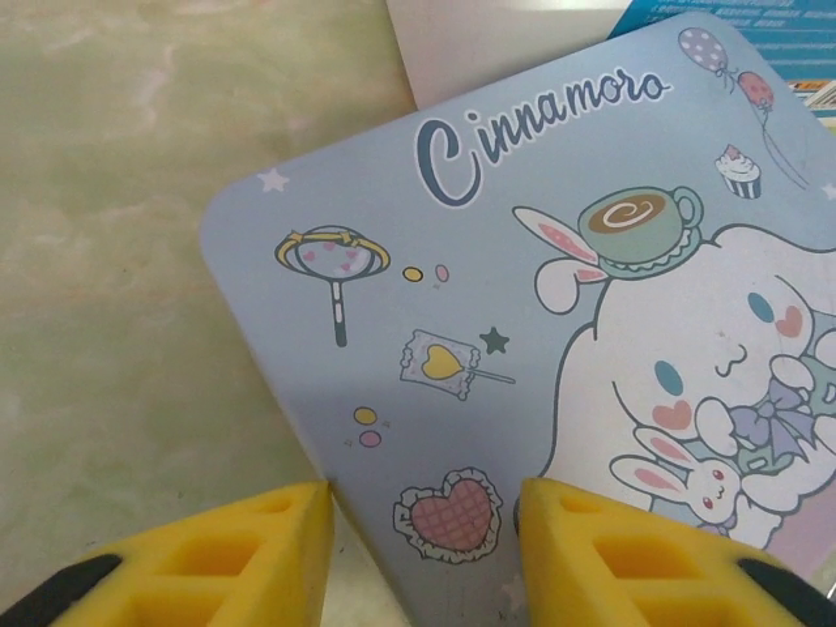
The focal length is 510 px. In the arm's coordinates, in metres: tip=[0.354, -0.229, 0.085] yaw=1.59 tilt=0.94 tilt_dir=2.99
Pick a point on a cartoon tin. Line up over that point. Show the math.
Cartoon tin: pixel (523, 328)
Going straight down, the gripper lands at: (423, 473)
Offset right in the image: about 0.021 m
Offset up in the image: about 0.030 m
Image right, in the arm's axes = (cos(yaw), sin(yaw)) = (cos(1.59), sin(1.59)) = (-0.019, 1.000)
Image up, in the arm's axes = (-sin(yaw), cos(yaw)) = (-1.000, -0.019)
Move = offset right * image right + offset up * image up = 0.021 * (-0.019, 1.000) + 0.030 * (-1.000, -0.019) = (-0.030, 0.020) m
Goal = tip + move = (0.354, -0.229) + (-0.030, 0.020) = (0.324, -0.209) m
Distance to move = sqrt((-0.030)^2 + 0.020^2) = 0.036 m
Lined up before the move (within 0.02 m)? 0.036 >= 0.02, so no
